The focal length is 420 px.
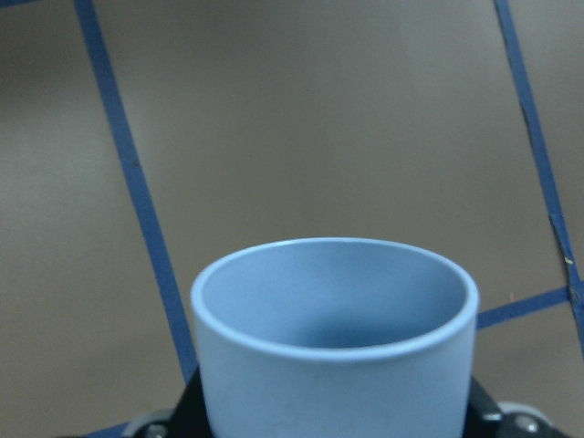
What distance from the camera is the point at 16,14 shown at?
0.22m

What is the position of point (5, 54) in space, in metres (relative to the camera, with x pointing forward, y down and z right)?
(0.223, -0.087, -0.152)

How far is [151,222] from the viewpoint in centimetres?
23.3

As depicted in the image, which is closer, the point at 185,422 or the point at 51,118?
the point at 185,422

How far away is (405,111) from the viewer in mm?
250

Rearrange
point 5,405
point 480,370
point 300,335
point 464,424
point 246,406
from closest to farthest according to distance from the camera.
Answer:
point 246,406
point 464,424
point 300,335
point 5,405
point 480,370

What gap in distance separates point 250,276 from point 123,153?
0.12m

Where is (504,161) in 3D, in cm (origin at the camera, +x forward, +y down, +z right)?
(25.9, -3.5, 12.8)

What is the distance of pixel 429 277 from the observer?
0.17 metres

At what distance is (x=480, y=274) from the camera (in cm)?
25.8

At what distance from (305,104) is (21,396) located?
0.22 m

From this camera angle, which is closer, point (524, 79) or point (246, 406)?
point (246, 406)

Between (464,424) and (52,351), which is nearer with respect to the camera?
(464,424)

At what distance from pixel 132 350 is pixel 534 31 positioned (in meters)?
0.30

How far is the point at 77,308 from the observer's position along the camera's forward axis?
0.748 feet

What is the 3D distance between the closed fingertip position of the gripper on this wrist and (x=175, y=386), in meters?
0.11

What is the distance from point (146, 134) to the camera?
0.23 m

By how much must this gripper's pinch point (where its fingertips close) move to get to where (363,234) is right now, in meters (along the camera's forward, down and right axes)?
(0.088, -0.048, 0.029)

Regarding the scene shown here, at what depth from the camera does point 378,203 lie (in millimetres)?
249

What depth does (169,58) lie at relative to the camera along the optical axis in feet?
0.76

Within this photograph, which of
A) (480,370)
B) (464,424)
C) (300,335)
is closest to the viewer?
(464,424)

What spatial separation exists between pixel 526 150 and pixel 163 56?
22.2 centimetres

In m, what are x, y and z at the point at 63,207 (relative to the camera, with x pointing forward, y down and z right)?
(0.227, -0.006, -0.123)

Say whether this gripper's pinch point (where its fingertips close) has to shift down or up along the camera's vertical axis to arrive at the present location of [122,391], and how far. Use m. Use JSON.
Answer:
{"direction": "down", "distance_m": 0.037}

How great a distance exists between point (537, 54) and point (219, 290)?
0.24 metres

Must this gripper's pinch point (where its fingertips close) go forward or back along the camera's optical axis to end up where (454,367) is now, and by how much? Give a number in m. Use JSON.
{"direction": "back", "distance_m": 0.037}

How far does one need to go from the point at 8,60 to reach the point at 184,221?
12.5 cm
